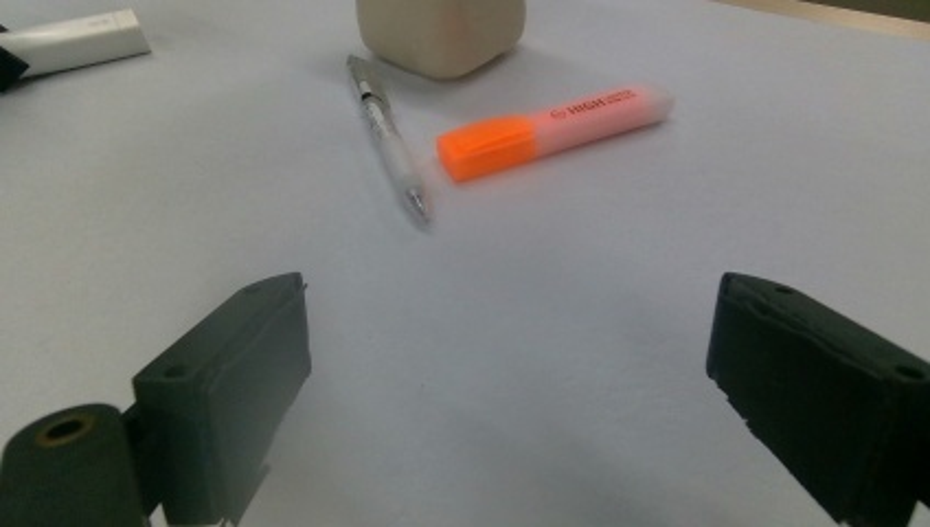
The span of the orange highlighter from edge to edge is 2.1 cm.
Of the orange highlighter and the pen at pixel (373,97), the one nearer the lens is the orange highlighter.
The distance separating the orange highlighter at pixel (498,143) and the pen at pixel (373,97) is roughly 7.5 cm.
